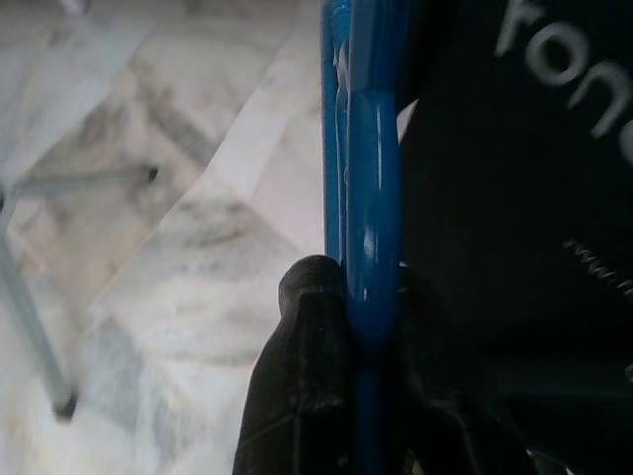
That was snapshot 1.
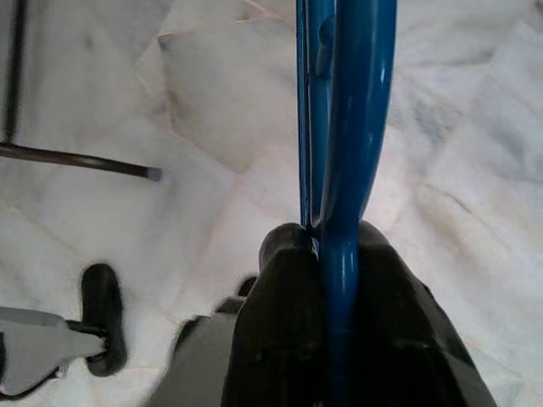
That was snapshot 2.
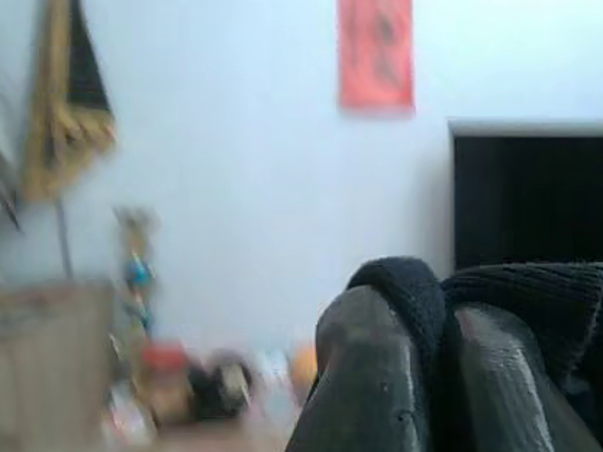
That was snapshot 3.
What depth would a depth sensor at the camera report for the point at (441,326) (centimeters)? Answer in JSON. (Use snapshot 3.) {"estimate_cm": 8.1}
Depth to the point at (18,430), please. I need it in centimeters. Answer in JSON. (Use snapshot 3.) {"estimate_cm": 93.7}
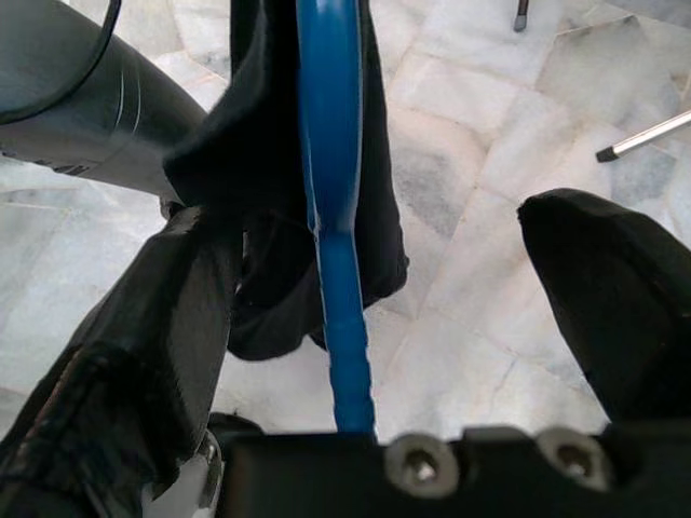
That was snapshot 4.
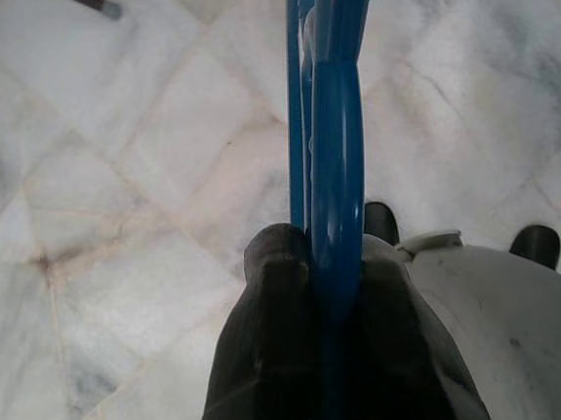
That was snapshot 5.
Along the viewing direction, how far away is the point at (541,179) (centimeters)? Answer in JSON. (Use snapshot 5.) {"estimate_cm": 61.2}
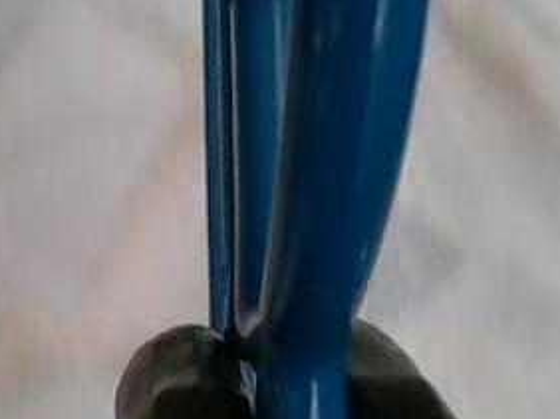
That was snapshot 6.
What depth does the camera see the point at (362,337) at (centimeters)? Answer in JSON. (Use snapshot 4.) {"estimate_cm": 12.2}
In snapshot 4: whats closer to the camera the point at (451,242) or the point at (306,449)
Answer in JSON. {"estimate": "point at (306,449)"}
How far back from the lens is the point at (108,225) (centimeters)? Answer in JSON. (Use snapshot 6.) {"estimate_cm": 63.6}
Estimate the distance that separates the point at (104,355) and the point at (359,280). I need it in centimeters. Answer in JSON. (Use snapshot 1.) {"estimate_cm": 77.0}
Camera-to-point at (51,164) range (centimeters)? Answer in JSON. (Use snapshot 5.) {"estimate_cm": 70.9}
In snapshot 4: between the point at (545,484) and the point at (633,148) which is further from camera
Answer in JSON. {"estimate": "point at (633,148)"}
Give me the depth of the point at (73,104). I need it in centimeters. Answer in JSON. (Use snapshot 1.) {"estimate_cm": 90.0}
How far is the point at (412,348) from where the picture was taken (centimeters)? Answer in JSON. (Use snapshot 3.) {"estimate_cm": 7.2}
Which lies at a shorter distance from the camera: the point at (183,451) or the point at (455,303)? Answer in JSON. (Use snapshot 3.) {"estimate": "point at (455,303)"}
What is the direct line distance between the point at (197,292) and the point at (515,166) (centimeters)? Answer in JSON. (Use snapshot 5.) {"estimate_cm": 55.7}
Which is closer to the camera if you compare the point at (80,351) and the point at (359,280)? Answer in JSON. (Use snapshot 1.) {"estimate": "point at (359,280)"}
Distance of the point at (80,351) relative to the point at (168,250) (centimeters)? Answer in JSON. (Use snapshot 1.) {"estimate_cm": 22.9}
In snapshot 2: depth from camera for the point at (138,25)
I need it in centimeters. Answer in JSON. {"estimate_cm": 69.8}
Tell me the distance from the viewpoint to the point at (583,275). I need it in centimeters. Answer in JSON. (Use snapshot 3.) {"estimate_cm": 9.0}
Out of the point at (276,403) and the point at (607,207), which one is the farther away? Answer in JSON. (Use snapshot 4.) {"estimate": "point at (276,403)"}
